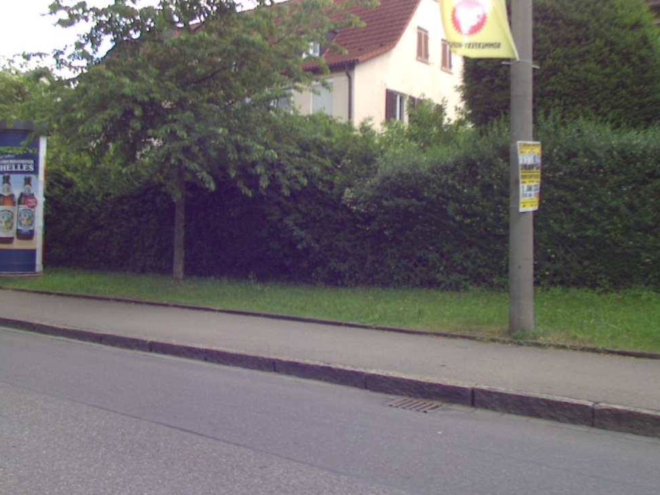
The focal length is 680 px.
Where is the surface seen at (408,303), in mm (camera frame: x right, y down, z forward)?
(1292, 920, 11853)

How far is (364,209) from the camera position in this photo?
44.2ft

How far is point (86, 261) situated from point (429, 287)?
1113 cm

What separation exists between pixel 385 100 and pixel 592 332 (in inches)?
667

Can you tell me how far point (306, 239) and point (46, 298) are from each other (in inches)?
229

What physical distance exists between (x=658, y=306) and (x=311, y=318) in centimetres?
485

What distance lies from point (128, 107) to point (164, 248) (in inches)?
243

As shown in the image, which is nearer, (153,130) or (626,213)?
(626,213)

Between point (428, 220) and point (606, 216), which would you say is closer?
point (606, 216)

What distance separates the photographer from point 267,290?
13939 millimetres

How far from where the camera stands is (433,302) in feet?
38.1

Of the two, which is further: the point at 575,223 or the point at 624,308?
the point at 575,223

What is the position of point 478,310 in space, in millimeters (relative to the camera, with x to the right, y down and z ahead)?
(2126, 887, 10266)

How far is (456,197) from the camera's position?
12.6 metres

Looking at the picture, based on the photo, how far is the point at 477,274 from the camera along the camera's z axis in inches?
506

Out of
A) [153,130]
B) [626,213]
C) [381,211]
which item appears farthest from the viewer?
[381,211]

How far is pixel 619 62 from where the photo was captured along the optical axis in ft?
42.0

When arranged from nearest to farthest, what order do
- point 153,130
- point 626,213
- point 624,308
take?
1. point 624,308
2. point 626,213
3. point 153,130

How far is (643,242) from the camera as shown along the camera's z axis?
444 inches

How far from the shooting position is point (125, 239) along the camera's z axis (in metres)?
18.5

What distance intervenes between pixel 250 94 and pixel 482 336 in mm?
8449

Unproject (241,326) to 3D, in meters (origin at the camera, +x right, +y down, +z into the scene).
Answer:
(-1.35, 1.17, 10.29)

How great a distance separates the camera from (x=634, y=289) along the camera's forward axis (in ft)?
37.2
